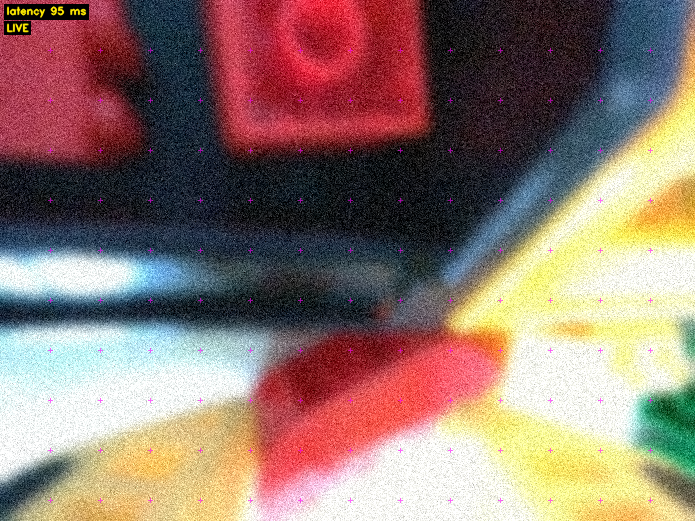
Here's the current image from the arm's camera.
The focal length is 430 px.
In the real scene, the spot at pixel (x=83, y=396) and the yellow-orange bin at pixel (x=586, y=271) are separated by 12 cm, point to point.
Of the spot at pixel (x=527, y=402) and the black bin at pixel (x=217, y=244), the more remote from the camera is the spot at pixel (x=527, y=402).
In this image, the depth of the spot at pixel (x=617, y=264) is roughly 9 cm.
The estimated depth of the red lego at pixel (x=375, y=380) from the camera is 9 cm.
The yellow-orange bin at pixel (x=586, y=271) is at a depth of 9 cm.
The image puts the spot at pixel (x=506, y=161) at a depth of 6 cm.
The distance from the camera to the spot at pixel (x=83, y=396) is 11 cm.
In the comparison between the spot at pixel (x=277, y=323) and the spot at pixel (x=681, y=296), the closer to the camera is the spot at pixel (x=277, y=323).
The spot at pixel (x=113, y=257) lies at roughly 6 cm from the camera.
